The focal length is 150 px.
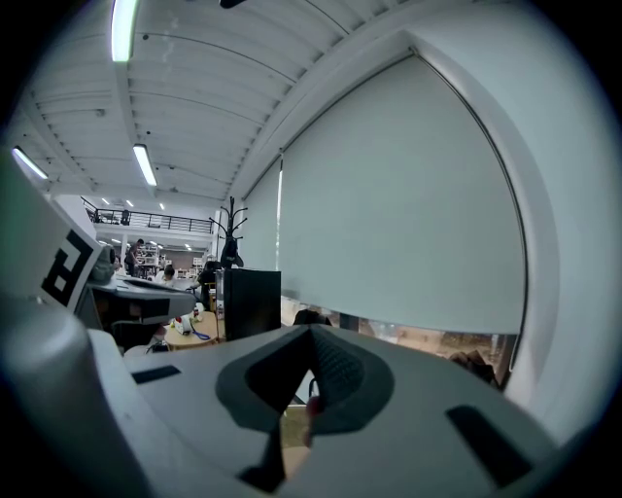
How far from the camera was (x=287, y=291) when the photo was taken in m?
1.325

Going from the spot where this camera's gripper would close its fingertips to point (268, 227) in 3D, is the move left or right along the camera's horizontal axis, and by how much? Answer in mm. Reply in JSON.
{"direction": "left", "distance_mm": 546}

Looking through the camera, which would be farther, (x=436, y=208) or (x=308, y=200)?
(x=308, y=200)

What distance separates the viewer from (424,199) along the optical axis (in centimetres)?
56.1

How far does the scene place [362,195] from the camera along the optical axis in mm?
824

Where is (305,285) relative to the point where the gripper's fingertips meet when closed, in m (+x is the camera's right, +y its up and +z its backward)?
(-0.049, -0.235, -1.023)

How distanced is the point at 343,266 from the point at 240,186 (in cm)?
268.5

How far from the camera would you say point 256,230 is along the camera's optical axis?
7.051ft

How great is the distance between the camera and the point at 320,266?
103.3 cm

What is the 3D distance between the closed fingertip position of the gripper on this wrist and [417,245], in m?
0.669

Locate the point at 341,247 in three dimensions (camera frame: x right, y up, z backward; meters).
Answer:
(0.179, 0.008, -0.905)

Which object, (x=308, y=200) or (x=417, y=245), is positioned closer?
(x=417, y=245)

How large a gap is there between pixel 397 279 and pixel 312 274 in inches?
24.01

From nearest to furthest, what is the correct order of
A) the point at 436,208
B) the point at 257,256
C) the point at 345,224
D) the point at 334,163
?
the point at 436,208, the point at 345,224, the point at 334,163, the point at 257,256

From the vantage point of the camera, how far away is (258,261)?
6.370 ft

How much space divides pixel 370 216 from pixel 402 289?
0.413 m

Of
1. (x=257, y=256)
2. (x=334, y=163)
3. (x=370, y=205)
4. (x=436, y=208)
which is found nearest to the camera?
(x=436, y=208)

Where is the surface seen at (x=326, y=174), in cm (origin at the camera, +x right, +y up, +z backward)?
(10.4, 58.5, -108.4)

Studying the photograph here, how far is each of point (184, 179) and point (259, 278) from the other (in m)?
3.259

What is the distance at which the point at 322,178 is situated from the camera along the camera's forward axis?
1117 mm

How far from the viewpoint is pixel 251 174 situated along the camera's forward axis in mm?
2257

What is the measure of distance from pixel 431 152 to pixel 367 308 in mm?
865

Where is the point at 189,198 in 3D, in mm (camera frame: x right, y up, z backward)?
(-3061, 1234, -2903)

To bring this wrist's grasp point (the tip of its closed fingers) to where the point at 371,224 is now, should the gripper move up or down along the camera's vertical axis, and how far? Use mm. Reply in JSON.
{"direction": "up", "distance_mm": 187}

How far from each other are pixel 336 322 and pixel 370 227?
2.224ft

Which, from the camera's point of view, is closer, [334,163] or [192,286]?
[334,163]

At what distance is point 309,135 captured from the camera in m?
1.349
